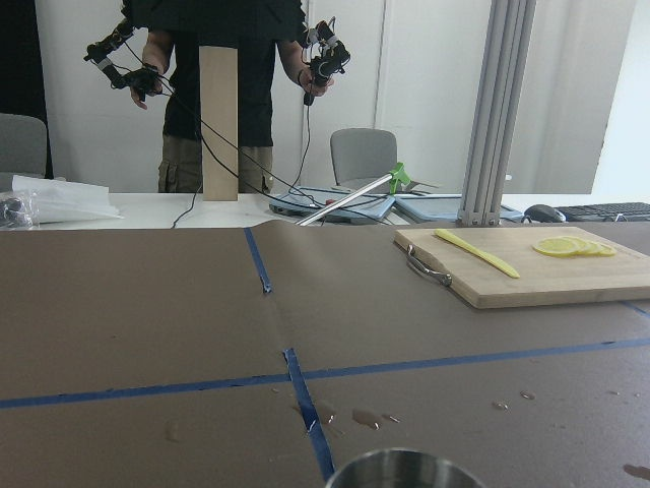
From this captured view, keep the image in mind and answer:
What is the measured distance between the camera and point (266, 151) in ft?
5.501

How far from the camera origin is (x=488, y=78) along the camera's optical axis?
0.723 meters

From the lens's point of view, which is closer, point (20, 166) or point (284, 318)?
point (284, 318)

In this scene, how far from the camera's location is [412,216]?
3.996 ft

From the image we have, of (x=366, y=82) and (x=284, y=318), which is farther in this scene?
(x=366, y=82)

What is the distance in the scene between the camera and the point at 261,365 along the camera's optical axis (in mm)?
382

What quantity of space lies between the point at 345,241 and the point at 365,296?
0.623ft

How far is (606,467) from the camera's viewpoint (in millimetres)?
296

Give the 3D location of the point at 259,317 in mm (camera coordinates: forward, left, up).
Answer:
(459, 64, -69)

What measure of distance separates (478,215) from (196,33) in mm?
824

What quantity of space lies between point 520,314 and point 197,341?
0.328m

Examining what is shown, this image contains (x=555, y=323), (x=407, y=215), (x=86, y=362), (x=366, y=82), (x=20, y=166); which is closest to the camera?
(x=86, y=362)

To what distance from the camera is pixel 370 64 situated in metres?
2.549

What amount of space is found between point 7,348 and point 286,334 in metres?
0.229

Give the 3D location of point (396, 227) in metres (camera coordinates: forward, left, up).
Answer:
(0.785, -0.118, 0.032)

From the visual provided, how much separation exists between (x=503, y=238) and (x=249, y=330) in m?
0.439

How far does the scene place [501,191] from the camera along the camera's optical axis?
785 millimetres

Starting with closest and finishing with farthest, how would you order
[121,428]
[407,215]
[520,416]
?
[121,428] → [520,416] → [407,215]

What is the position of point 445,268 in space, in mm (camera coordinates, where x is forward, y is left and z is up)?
(570, -144, -27)

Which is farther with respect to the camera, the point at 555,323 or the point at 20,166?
the point at 20,166

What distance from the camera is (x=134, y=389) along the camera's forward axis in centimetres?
34.3

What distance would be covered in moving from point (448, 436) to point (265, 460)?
121 millimetres

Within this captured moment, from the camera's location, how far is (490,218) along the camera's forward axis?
798mm
